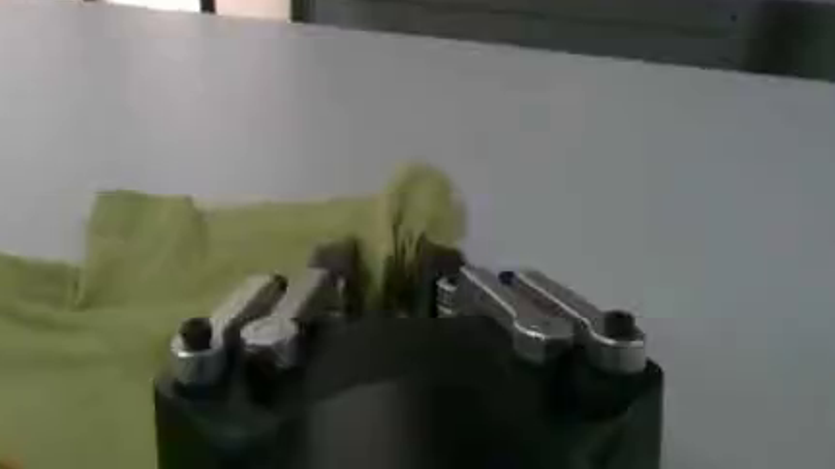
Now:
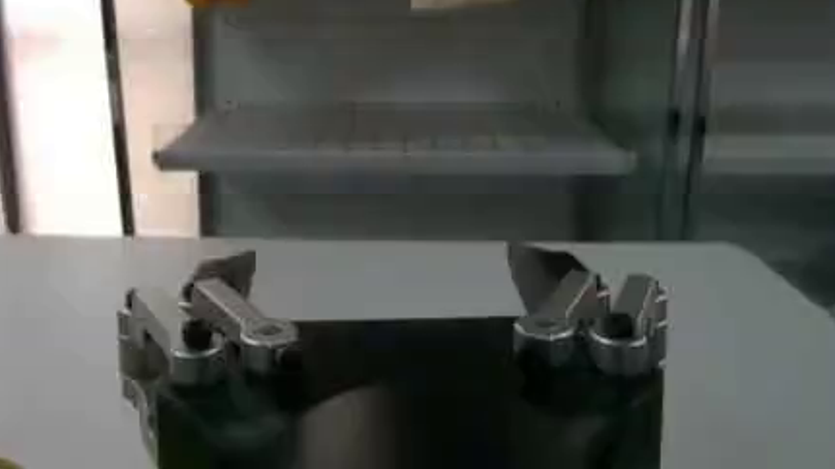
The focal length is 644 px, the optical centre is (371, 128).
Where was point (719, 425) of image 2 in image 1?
out of view
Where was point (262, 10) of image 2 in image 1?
out of view
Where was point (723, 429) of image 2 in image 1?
out of view
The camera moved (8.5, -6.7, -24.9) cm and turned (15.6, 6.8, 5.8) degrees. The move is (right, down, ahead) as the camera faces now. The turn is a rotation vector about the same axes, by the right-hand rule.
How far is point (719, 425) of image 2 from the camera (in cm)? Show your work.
Same point in image 1: out of view, so can't triangulate
Depth by eye ≈ 38.5 cm
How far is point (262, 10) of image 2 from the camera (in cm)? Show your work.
Same point in image 1: out of view, so can't triangulate
Depth by eye ≈ 151.4 cm
